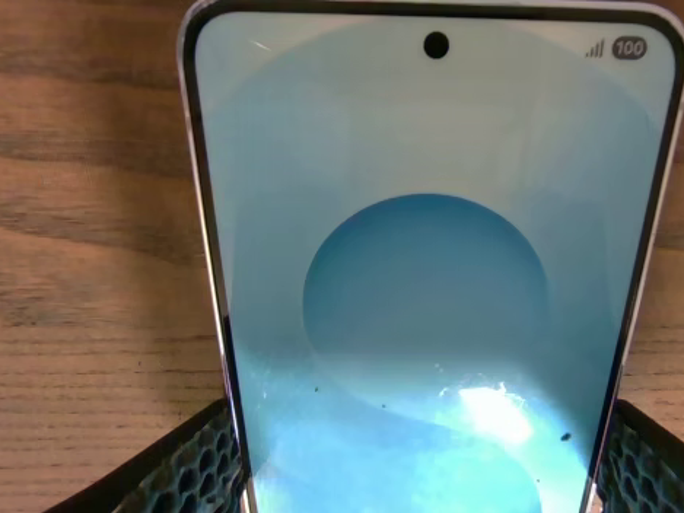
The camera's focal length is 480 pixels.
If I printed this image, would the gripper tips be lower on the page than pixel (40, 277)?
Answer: Yes.
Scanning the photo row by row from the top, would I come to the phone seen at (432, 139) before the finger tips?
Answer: Yes.
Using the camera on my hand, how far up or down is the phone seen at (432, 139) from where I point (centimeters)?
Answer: Roughly 5.8 centimeters up.
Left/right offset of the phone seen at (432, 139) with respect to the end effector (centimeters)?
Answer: Approximately 0.4 centimeters right.
